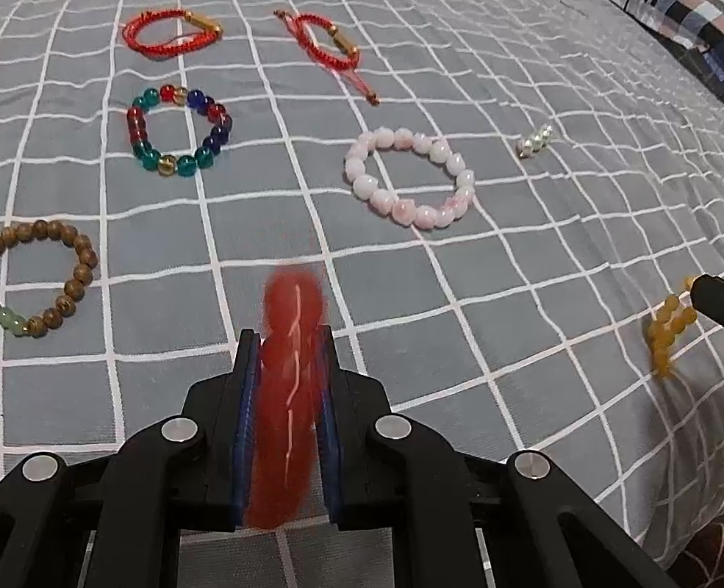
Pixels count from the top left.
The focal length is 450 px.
<question>what is distance of the spot at pixel (318, 273) to the camera
In cm, please.</question>
<answer>~19.6 centimetres</answer>
<question>Report the depth value at the spot at pixel (116, 231). In cm, please.</question>
<answer>~17.9 centimetres</answer>
<question>Camera distance of the spot at pixel (186, 111) in cm?</question>
<answer>~22.3 centimetres</answer>
<question>What distance is there between the spot at pixel (581, 260) and the spot at pixel (318, 273) in cm?</question>
<answer>~15.9 centimetres</answer>
